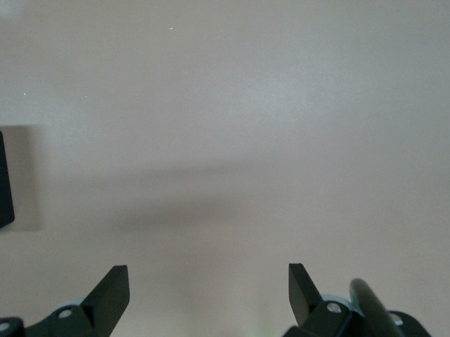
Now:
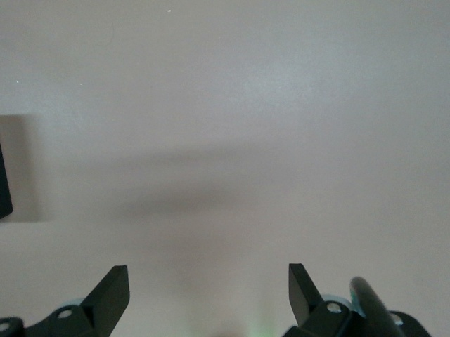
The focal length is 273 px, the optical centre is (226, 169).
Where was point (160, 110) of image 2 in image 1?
[161, 121]
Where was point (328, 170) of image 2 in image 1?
[323, 178]
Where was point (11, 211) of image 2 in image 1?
[13, 220]
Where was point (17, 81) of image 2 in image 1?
[24, 93]
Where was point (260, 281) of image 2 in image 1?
[258, 289]
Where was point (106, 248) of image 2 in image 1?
[106, 257]
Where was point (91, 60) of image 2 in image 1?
[95, 74]
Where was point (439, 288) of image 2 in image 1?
[433, 295]
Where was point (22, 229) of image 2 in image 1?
[22, 238]
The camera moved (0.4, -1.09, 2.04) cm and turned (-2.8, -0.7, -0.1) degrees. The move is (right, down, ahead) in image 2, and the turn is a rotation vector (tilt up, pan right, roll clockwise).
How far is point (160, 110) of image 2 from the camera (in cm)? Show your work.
Match in image 1: (161, 121)
Lens distortion: small
With the camera's turn undone = (161, 121) rotated by (2.8, 0.7, 0.1) degrees = (164, 107)
Parallax in x = 164 - 160 = 4 px, too small to triangulate
Estimated depth ~ 58.1 cm
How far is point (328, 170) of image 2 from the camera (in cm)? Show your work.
Match in image 1: (323, 178)
Lens distortion: small
With the camera's turn undone = (323, 178) rotated by (2.8, 0.7, 0.1) degrees = (327, 165)
Parallax in y = 165 - 170 = -5 px, too small to triangulate
Estimated depth ~ 58.9 cm
